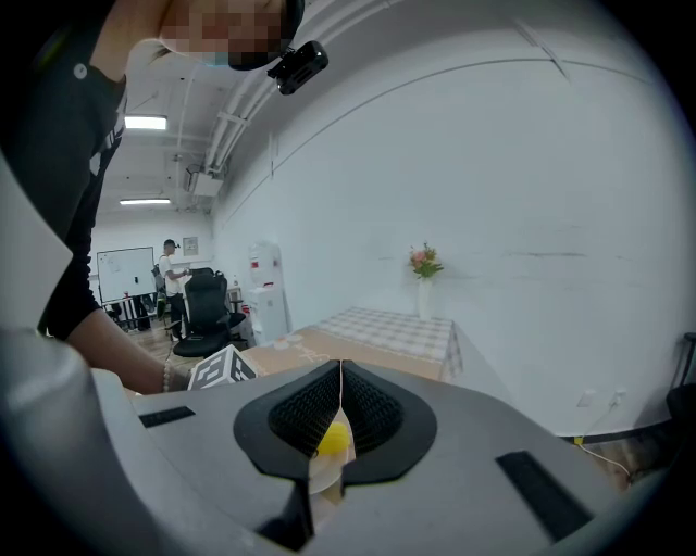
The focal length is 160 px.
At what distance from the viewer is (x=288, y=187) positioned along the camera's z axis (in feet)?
4.517

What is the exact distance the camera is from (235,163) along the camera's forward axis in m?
2.341

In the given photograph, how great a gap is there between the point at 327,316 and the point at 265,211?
4.566 ft

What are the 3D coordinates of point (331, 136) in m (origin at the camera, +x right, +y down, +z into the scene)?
(-0.106, -1.065, 0.991)

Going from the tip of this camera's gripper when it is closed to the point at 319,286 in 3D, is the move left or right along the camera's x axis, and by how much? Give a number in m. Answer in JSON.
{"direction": "left", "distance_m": 0.199}

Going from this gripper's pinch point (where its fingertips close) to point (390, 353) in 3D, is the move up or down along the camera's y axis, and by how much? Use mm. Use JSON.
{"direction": "down", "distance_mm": 190}

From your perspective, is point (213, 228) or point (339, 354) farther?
point (213, 228)

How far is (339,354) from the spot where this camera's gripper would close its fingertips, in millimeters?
463

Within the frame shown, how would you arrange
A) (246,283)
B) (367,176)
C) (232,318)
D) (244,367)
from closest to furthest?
(244,367) < (367,176) < (232,318) < (246,283)

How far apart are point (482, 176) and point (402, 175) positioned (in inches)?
15.08

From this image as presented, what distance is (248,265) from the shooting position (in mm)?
2246

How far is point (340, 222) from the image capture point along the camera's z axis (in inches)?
41.37

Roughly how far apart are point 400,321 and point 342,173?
38.84 inches

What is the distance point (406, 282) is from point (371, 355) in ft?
1.520

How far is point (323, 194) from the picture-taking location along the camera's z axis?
111.6 centimetres

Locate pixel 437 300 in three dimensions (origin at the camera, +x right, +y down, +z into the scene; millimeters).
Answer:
(445, 100, 732)

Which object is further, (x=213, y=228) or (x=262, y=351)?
(x=213, y=228)

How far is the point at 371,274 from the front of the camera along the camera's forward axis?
962mm

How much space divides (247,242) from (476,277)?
8.481ft

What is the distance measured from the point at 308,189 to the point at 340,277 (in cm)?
76.9

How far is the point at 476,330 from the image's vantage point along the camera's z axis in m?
0.618

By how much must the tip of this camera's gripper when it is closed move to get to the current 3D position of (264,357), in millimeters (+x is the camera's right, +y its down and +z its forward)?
(-274, 220, 403)

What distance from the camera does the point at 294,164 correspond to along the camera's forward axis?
129.2 cm

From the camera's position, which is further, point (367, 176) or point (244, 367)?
point (367, 176)

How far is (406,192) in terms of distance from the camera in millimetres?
755

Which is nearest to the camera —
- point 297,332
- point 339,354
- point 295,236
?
point 339,354

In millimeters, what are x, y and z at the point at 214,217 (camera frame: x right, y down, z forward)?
(-3548, -1685, 3628)
